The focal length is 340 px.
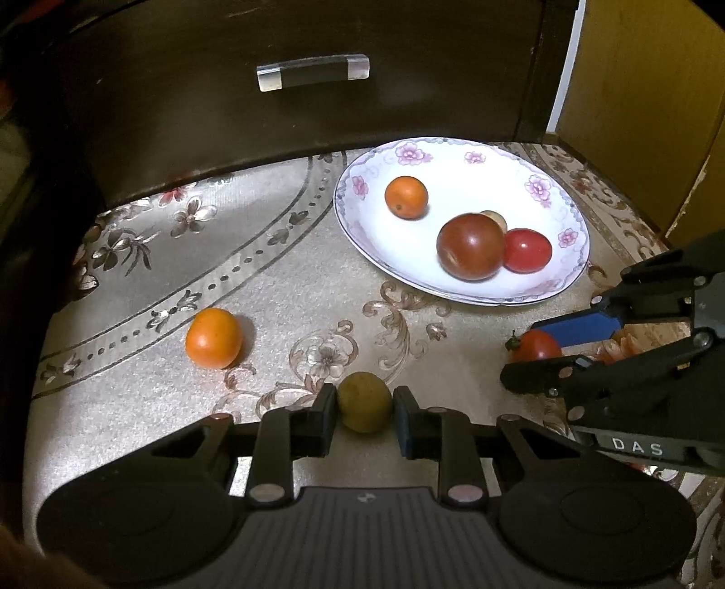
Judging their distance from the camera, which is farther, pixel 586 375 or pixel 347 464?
pixel 347 464

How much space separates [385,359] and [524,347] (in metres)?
0.075

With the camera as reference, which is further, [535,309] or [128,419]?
[535,309]

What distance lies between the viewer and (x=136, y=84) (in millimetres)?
178

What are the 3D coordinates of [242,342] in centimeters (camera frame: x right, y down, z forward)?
(-7.0, 1.6, 18.5)

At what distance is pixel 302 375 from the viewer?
0.175m

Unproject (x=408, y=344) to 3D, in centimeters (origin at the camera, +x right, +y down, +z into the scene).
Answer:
(2.4, 1.7, 18.8)

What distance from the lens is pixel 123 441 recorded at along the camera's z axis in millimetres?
143

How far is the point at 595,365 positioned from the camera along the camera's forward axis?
4.39 inches

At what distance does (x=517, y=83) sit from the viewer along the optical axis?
264 mm

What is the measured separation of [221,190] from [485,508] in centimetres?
29.7

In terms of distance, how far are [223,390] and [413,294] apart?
0.414ft

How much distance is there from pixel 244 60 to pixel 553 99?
0.323 meters

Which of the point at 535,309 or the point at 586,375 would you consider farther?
the point at 535,309

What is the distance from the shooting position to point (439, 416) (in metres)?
0.104

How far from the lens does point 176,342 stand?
18.4 cm

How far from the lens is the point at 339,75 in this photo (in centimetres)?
22.0
